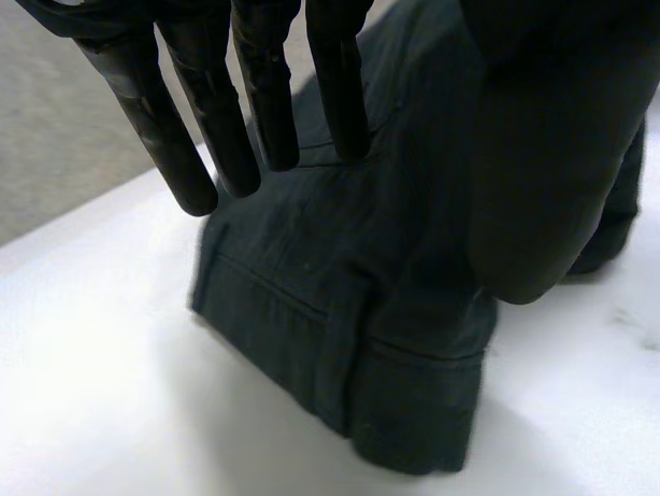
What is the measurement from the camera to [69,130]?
23.55 inches

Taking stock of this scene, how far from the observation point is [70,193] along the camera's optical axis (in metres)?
0.62

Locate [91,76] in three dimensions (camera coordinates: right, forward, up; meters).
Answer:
(-0.334, 0.597, 0.240)

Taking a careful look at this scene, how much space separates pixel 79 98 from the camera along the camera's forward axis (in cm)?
59.4

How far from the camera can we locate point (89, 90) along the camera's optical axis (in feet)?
1.97

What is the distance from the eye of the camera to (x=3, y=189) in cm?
57.1

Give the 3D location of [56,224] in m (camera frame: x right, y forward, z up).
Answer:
(-0.379, 0.587, 0.033)

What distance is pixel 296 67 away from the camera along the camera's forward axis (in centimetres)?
77.4

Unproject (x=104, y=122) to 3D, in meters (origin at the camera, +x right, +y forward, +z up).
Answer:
(-0.330, 0.621, 0.184)

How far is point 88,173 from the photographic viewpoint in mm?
626

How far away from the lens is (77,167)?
616mm

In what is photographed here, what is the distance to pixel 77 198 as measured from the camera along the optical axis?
62.6 centimetres
